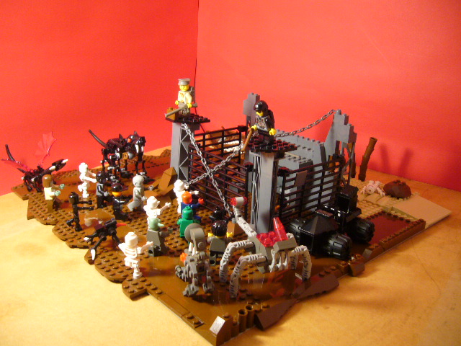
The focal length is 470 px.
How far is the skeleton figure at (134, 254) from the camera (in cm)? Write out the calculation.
Endpoints: (148, 241), (134, 278)
Actual size: about 3.4 cm
Size in pixels = sqrt((148 - 134)^2 + (278 - 241)^2) = 40 px
Distance = focal length * actual size / size in pixels = 470 * 3.4 / 40 = 40.0 cm
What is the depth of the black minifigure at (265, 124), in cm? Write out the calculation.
Endpoints: (260, 100), (267, 143)
Actual size: about 4.0 cm
Size in pixels = sqrt((267 - 260)^2 + (143 - 100)^2) = 44 px
Distance = focal length * actual size / size in pixels = 470 * 4.0 / 44 = 42.7 cm
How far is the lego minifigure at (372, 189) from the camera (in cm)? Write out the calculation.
Endpoints: (360, 192), (385, 193)
Actual size: about 3.3 cm
Size in pixels = sqrt((385 - 360)^2 + (193 - 192)^2) = 25 px
Distance = focal length * actual size / size in pixels = 470 * 3.3 / 25 = 62.0 cm
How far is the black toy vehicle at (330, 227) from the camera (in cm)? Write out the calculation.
Endpoints: (288, 231), (356, 187)
Actual size: about 8.3 cm
Size in pixels = sqrt((356 - 288)^2 + (231 - 187)^2) = 81 px
Distance = focal length * actual size / size in pixels = 470 * 8.3 / 81 = 48.2 cm
